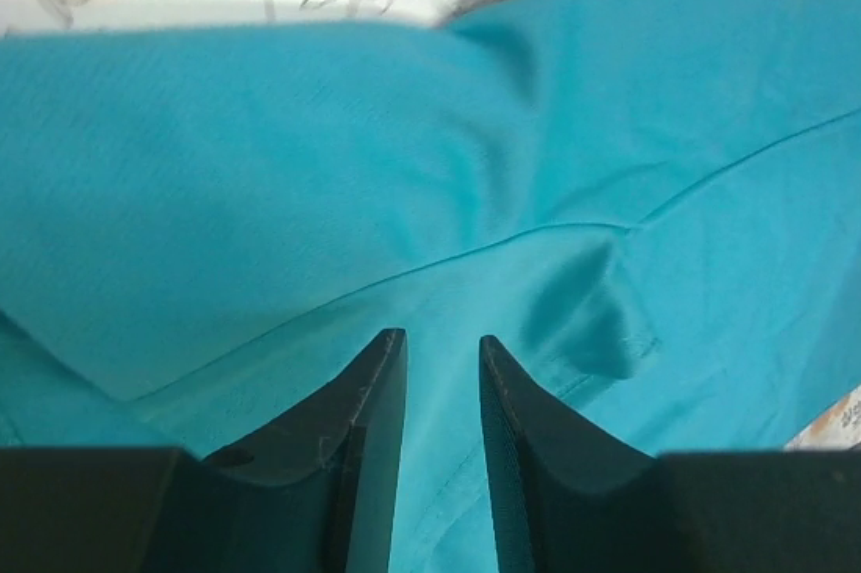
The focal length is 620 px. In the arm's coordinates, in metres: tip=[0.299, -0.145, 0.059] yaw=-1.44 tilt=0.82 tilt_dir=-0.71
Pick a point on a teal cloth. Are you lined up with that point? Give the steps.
Teal cloth: pixel (268, 174)
Going straight down, the gripper lands at: (382, 313)
Error right in the picture ≈ -0.029 m
Error up in the picture ≈ 0.043 m
Picture right, in the arm's axes = (cos(yaw), sin(yaw)) = (cos(-1.44), sin(-1.44)) = (0.130, -0.991)
Picture up, in the arm's axes = (-sin(yaw), cos(yaw)) = (0.991, 0.130)
Move = error right * picture right + error up * picture up = -0.029 * (0.130, -0.991) + 0.043 * (0.991, 0.130) = (0.039, 0.034) m
Goal = tip + move = (0.299, -0.145) + (0.039, 0.034) = (0.338, -0.111) m
Length of the move = sqrt(0.039^2 + 0.034^2) = 0.052 m
Lined up (within 0.02 m)? 0.052 >= 0.02, so no
